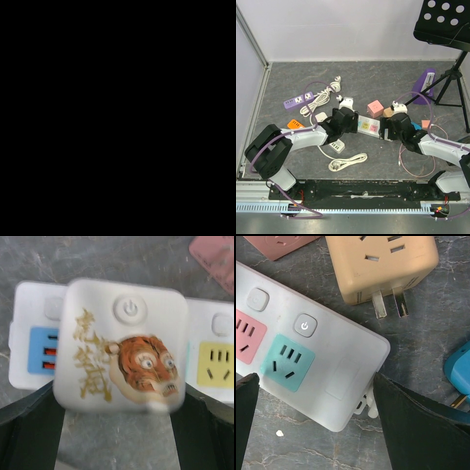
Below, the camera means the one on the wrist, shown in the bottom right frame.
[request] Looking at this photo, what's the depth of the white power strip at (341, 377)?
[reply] About 14.9 centimeters
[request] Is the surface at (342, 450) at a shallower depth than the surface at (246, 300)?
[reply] No
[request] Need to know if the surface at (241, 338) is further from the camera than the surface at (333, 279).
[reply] No
